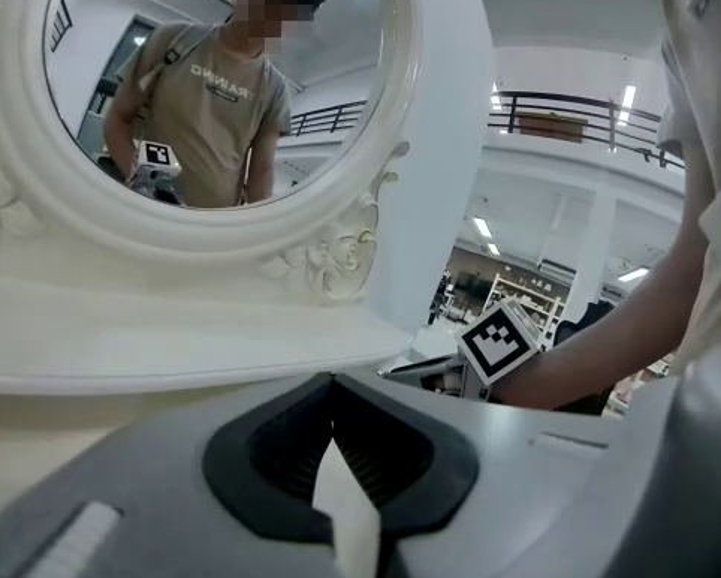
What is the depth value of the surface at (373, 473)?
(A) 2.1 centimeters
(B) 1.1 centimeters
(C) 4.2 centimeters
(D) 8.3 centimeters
D
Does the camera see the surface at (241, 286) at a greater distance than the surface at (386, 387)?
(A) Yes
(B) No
A
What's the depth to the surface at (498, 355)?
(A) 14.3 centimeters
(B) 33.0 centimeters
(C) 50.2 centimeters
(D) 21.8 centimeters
D
